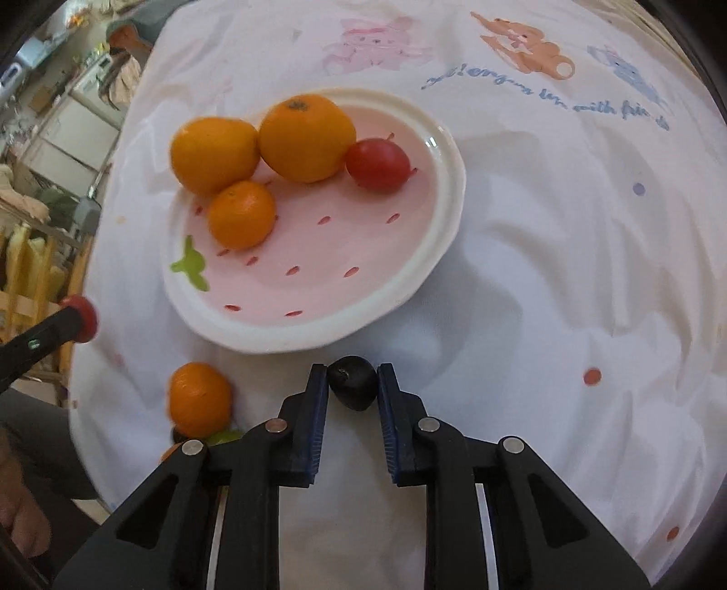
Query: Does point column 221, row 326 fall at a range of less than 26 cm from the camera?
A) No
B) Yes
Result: B
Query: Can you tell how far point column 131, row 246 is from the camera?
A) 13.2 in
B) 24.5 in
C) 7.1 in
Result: C
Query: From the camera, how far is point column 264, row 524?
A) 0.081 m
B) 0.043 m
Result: B
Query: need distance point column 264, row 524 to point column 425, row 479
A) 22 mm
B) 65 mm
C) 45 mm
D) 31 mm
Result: C
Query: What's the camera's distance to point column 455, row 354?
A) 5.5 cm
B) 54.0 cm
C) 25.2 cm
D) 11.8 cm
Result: D
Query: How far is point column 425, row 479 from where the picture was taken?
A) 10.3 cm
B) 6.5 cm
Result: B
